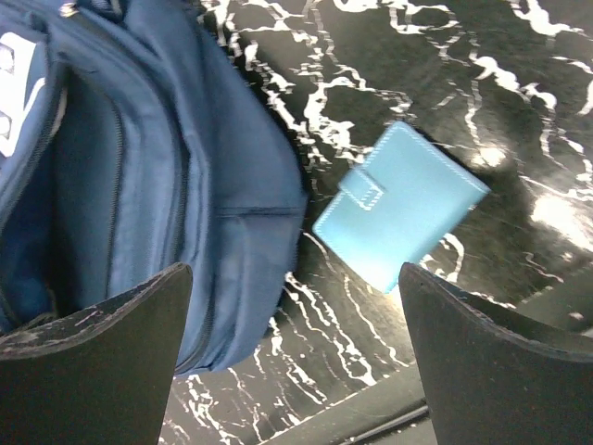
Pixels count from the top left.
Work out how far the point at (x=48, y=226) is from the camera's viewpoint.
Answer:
around 29.8 centimeters
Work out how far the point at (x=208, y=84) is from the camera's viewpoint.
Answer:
around 26.4 centimeters
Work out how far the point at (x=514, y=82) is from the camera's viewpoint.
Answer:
around 22.2 centimeters
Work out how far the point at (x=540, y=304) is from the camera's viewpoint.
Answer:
around 24.1 centimeters
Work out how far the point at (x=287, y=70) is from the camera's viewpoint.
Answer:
around 29.6 centimeters
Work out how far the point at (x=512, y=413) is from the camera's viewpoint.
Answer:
around 7.0 centimeters
